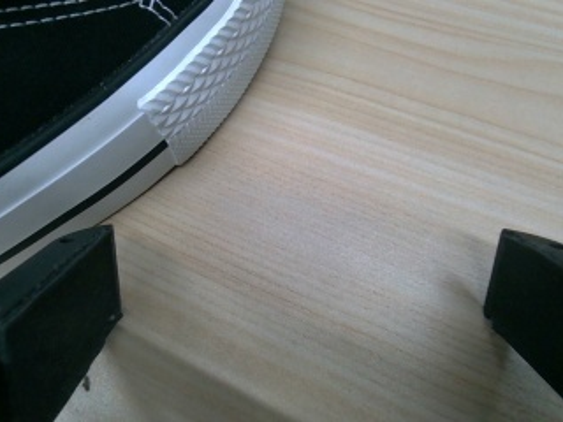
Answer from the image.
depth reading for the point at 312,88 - 13.2 cm
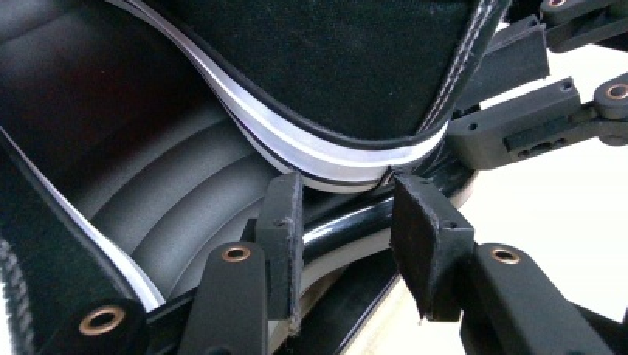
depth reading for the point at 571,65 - 32.3 cm
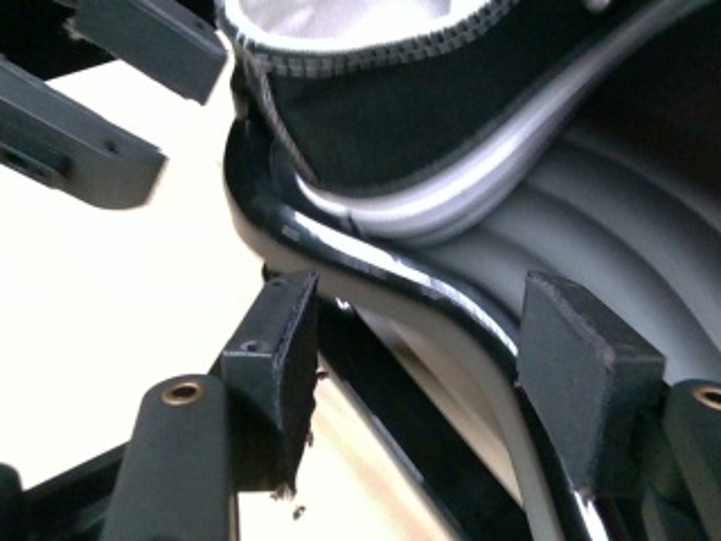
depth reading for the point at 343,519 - 20.4 cm
